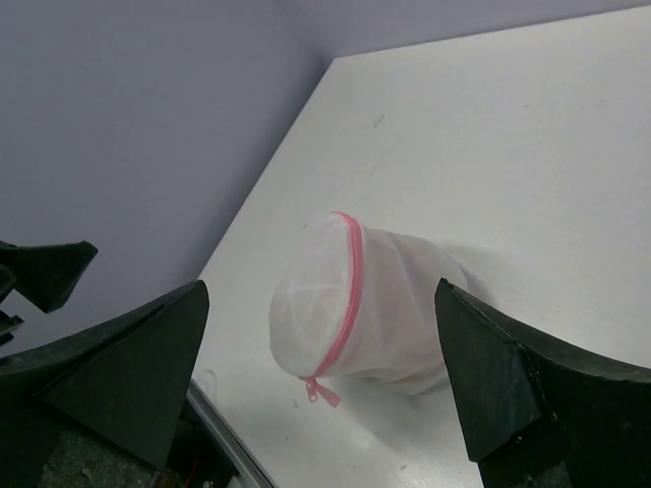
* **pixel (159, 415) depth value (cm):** 11
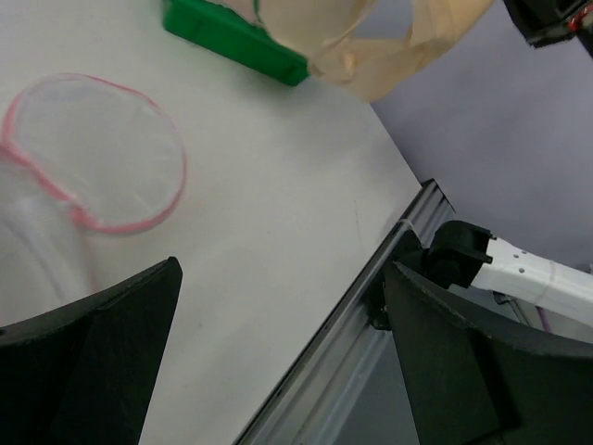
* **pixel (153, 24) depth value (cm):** 45
